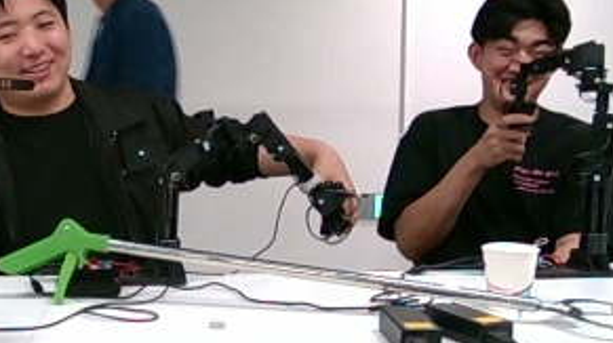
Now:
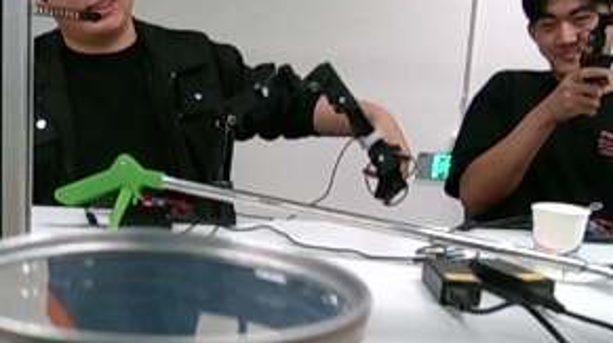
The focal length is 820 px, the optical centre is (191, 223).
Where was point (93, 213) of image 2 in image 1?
[38, 280]
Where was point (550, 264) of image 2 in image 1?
[505, 304]
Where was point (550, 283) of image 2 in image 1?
[508, 324]
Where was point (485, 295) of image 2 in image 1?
out of view
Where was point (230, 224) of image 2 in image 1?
[181, 283]
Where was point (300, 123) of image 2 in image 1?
[245, 167]
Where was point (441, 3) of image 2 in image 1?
[370, 47]
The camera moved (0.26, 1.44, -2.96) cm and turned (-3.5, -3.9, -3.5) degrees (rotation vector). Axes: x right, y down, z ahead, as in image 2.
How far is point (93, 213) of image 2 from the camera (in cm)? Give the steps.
Same point in image 1: (38, 280)
Lens distortion: small
Without the rotation = (38, 280) rotated by (3.5, 3.9, 3.5) degrees = (94, 222)
Disparity in y = 222 − 213 = 9 px, too small to triangulate
Depth by eye ≈ 130.0 cm
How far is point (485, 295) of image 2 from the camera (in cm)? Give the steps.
Same point in image 1: out of view, so can't triangulate
Depth by eye ≈ 93.3 cm
